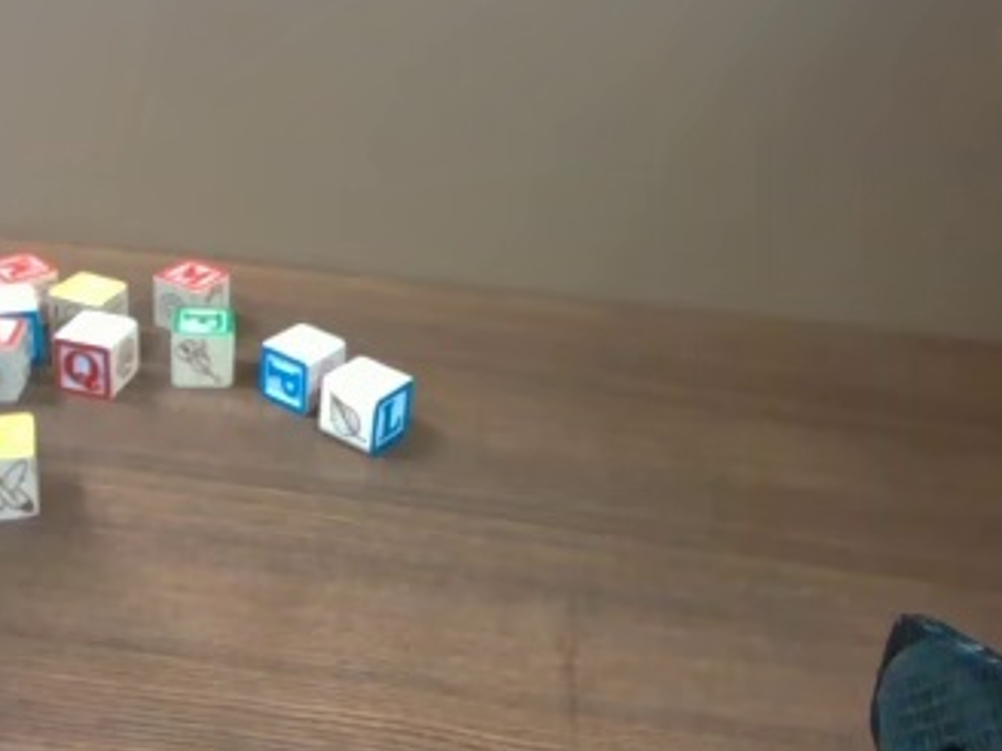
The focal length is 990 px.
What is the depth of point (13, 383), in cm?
46.2
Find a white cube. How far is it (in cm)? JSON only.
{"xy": [365, 389], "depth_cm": 45.1}
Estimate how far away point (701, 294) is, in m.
0.643
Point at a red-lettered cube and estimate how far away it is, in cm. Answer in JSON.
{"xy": [99, 334], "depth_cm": 47.3}
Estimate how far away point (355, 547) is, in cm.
39.4
